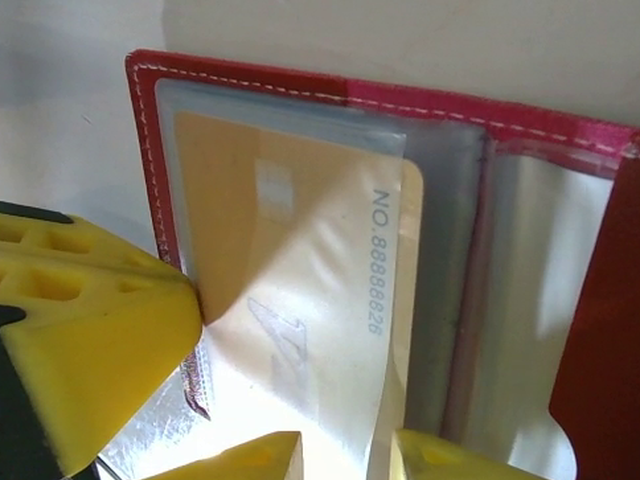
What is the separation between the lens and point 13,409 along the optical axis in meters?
0.090

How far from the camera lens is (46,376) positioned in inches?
3.52

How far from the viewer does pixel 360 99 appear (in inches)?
3.22

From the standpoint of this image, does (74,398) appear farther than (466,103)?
Yes

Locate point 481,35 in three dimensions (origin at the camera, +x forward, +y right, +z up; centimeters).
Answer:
(6.7, 2.1, 2.6)

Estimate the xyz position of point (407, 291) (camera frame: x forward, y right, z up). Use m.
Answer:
(0.074, 0.013, -0.007)

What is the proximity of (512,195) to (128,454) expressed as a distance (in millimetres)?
236

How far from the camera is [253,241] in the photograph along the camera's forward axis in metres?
0.095

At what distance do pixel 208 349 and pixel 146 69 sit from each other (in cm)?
6.5

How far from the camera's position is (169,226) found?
0.413 ft

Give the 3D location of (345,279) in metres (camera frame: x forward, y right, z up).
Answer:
(0.082, 0.004, -0.006)

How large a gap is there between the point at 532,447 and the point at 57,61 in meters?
0.149

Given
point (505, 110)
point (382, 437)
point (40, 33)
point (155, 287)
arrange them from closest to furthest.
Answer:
point (505, 110), point (382, 437), point (155, 287), point (40, 33)

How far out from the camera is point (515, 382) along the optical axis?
77 mm

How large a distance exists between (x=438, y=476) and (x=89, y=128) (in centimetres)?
13.0

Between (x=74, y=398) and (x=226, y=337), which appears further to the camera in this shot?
(x=226, y=337)

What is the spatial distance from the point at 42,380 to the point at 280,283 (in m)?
0.044

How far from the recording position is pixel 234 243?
9.9 centimetres

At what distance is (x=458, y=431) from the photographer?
8.8 centimetres

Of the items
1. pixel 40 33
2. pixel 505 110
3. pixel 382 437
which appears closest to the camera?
pixel 505 110

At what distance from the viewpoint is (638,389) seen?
6.3 cm

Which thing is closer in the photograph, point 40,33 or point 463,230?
point 463,230

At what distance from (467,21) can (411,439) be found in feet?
0.205
